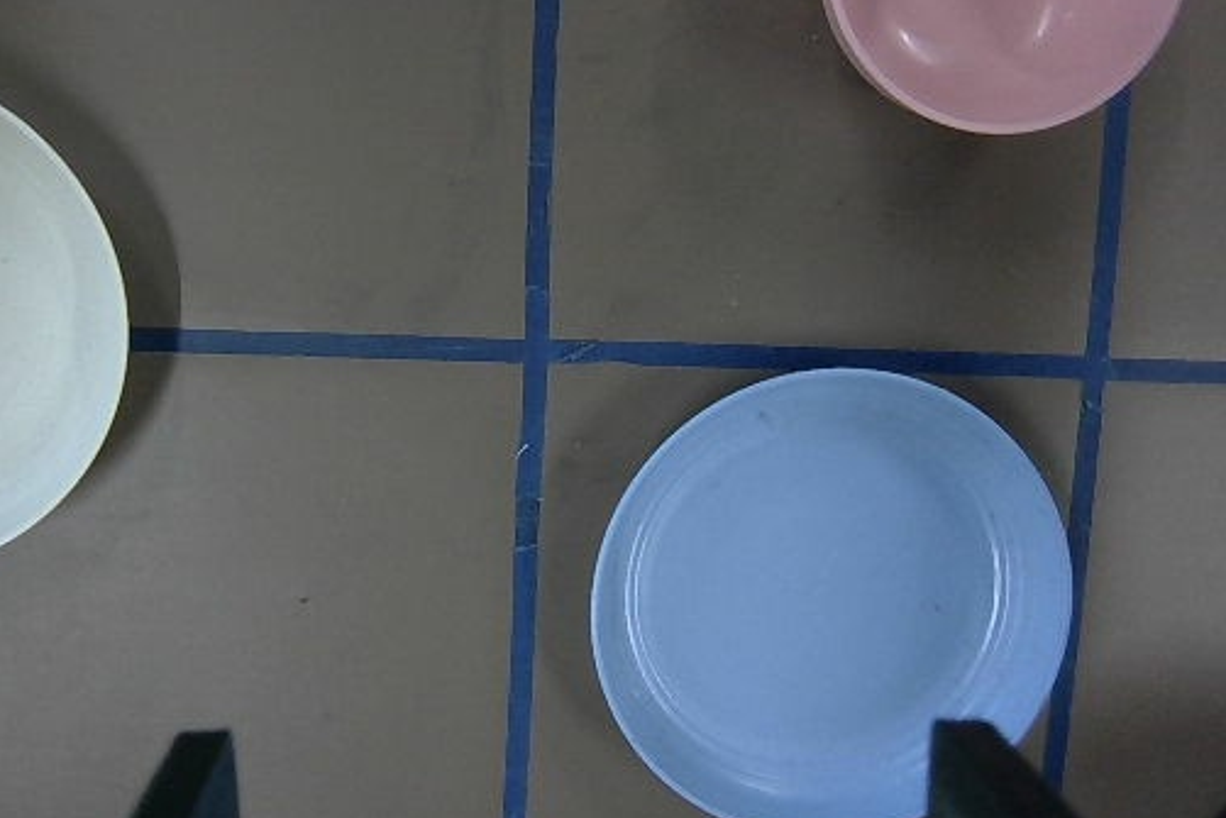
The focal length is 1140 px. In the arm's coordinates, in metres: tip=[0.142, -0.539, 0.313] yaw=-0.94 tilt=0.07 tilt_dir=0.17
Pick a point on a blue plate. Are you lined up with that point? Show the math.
Blue plate: pixel (836, 572)
Going straight down, the gripper lands at: (498, 444)
Error right in the image ≈ 0.144 m
Error up in the image ≈ -0.061 m
Image right, in the arm's axes = (cos(yaw), sin(yaw)) = (cos(-0.94), sin(-0.94)) = (0.590, -0.808)
Image up, in the arm's axes = (-sin(yaw), cos(yaw)) = (0.808, 0.590)
Move = error right × image right + error up × image up = 0.144 × (0.590, -0.808) + (-0.061) × (0.808, 0.590) = (0.036, -0.152) m
New position = tip + move = (0.142, -0.539) + (0.036, -0.152) = (0.178, -0.691) m
Distance to move = √(0.036² + (-0.152)²) = 0.156 m
Lined up (within 0.02 m)? 0.156 ≥ 0.02, so no
